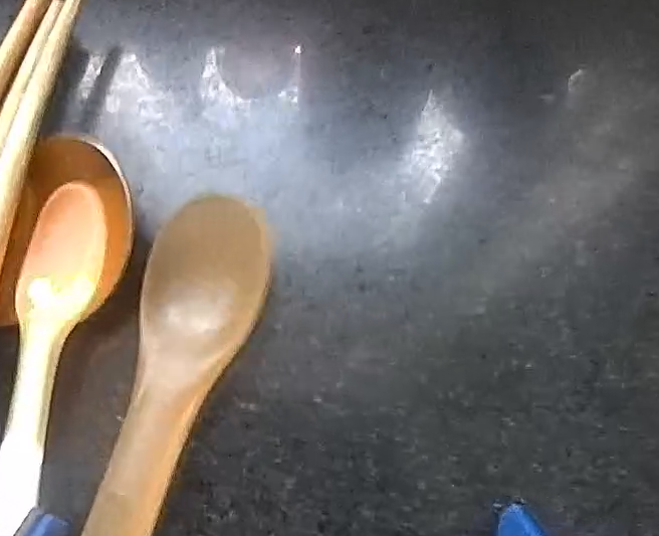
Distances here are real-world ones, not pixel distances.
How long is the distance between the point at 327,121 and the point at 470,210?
0.124 feet

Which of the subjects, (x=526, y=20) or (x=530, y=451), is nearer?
(x=530, y=451)

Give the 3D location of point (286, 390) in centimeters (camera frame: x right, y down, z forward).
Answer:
(-0.8, 2.4, 12.1)

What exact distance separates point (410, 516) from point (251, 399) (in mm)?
40

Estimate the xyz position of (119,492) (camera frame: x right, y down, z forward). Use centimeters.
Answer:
(-4.1, 4.3, 10.9)

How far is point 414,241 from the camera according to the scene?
5.17 inches

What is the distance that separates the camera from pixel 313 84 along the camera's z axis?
14.1 centimetres

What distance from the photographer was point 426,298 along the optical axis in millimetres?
128

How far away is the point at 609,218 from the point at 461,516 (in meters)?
0.077

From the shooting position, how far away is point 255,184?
0.133 metres

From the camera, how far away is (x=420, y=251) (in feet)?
0.429

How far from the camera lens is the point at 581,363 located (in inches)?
4.98

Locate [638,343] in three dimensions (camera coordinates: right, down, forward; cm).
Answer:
(7.1, 1.5, 12.9)

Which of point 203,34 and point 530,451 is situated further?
point 203,34

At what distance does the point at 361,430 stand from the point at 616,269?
0.071 meters

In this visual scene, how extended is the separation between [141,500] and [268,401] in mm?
32

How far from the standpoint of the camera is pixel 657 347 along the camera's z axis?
0.129 metres

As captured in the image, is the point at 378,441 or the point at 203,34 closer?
the point at 378,441

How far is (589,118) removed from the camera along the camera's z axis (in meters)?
0.145

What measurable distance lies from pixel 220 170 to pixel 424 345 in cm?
5.8

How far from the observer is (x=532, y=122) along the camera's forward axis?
0.142 meters
